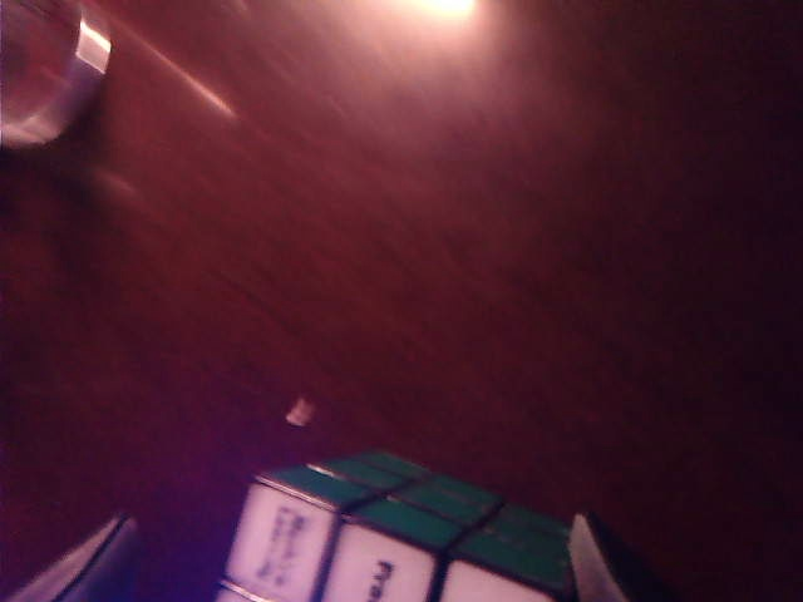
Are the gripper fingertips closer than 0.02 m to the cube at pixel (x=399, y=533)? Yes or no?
Yes.
